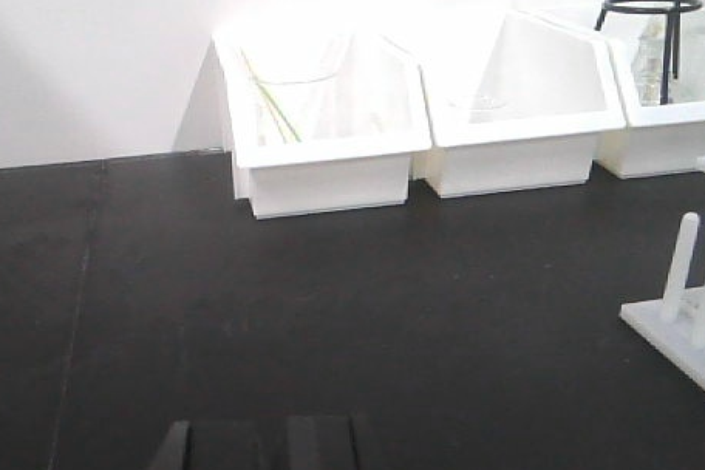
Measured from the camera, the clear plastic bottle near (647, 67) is 68.1 cm away.
